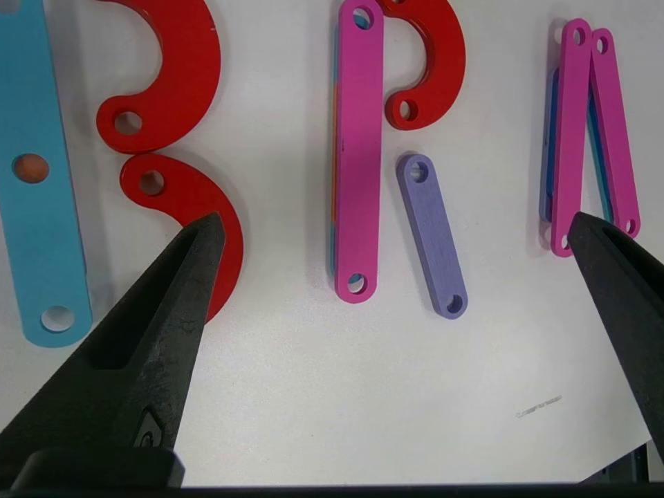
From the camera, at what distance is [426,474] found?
0.799ft

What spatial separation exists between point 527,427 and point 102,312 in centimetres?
24.5

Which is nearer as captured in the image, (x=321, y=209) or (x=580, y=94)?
(x=321, y=209)

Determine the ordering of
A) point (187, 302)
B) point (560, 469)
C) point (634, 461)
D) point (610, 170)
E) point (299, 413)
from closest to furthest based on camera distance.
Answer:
point (187, 302) → point (299, 413) → point (610, 170) → point (560, 469) → point (634, 461)

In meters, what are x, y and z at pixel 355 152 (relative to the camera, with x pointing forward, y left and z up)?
(0.192, -0.010, 0.042)

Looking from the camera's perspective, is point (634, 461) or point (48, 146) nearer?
point (48, 146)

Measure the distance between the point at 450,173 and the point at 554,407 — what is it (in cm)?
17.2

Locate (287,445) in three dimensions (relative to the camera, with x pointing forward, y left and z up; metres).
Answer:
(0.209, 0.020, -0.091)

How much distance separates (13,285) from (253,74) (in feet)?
0.37

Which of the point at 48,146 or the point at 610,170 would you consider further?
the point at 610,170

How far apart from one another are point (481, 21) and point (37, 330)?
234 mm

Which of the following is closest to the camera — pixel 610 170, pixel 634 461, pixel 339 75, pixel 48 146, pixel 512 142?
pixel 48 146

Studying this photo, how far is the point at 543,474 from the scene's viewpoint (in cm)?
28.1

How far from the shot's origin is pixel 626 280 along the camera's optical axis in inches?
3.53

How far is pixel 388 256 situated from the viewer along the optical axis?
0.712 feet

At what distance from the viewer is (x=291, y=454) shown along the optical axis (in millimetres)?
211

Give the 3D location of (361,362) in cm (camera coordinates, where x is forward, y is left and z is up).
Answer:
(21.9, -1.5, -5.6)

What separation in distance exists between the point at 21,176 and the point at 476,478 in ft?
0.88

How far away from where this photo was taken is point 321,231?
202 mm

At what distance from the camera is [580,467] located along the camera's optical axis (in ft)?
0.97

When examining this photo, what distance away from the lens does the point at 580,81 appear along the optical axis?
23.6 centimetres

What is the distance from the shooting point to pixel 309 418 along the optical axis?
21.2 cm

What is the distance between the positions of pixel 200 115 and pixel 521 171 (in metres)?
0.17
